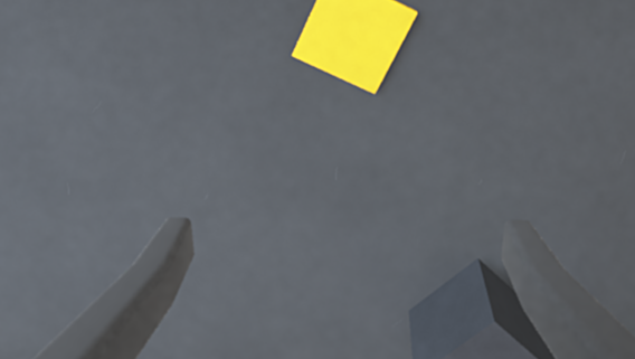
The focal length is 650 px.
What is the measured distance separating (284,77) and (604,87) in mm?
162

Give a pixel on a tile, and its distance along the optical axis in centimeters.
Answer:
[353, 31], 31.3 centimeters

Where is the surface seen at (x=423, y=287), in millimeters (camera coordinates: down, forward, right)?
(64, 386, 63)

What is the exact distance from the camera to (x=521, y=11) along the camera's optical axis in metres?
0.305

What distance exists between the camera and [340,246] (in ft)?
1.234

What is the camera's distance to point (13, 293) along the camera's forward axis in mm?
410

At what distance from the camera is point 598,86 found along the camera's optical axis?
0.320 meters

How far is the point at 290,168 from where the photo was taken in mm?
355

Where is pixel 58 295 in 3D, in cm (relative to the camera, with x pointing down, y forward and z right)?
(7.2, 40.8, -16.0)

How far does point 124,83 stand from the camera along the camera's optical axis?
1.110 ft

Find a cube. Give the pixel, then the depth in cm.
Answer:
[480, 347], 33.3 cm

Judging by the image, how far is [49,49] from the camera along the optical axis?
1.092 feet

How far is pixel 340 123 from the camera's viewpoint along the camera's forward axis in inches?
13.38
